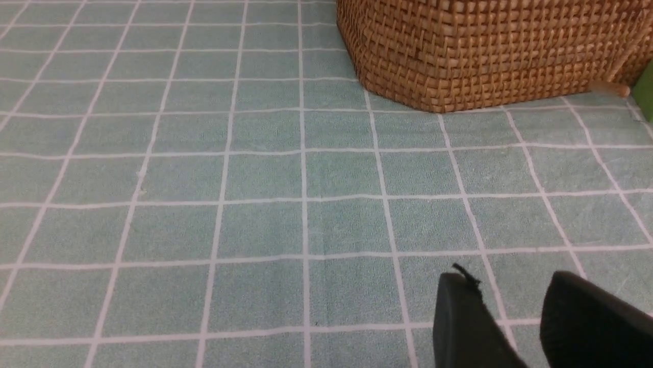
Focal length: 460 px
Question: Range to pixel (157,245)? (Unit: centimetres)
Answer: about 24.7 centimetres

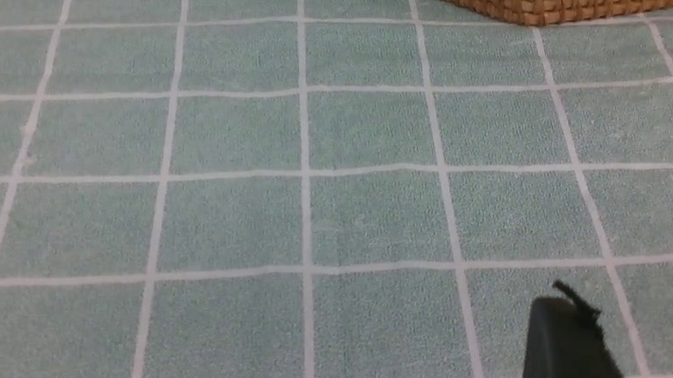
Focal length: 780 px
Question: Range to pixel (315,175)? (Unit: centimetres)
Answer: about 27.2 centimetres

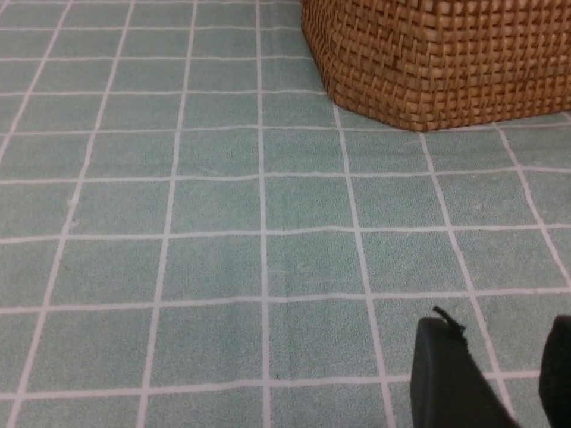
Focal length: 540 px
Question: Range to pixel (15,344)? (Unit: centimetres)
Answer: about 22.6 centimetres

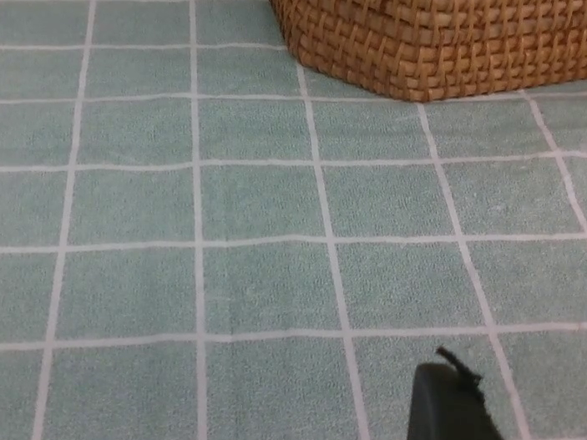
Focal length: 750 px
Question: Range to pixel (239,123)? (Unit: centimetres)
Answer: about 31.9 centimetres

